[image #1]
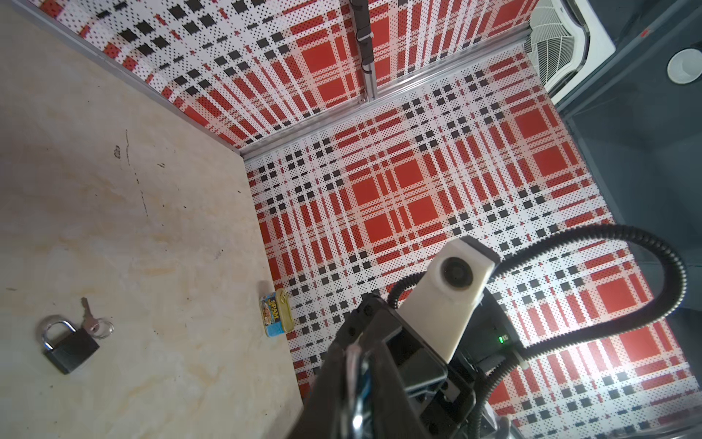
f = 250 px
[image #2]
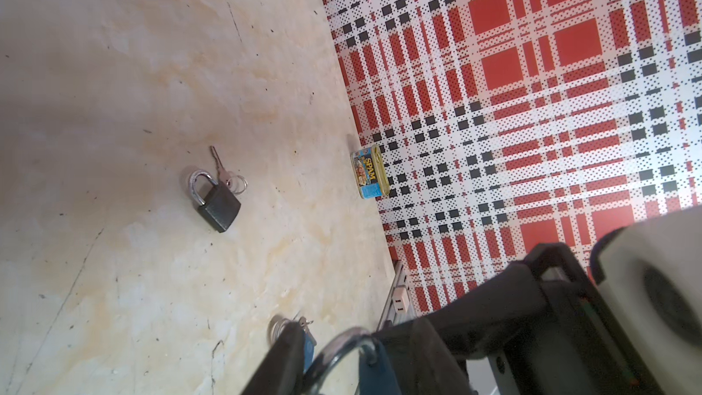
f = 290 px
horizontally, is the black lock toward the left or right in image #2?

left

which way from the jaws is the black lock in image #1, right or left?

left

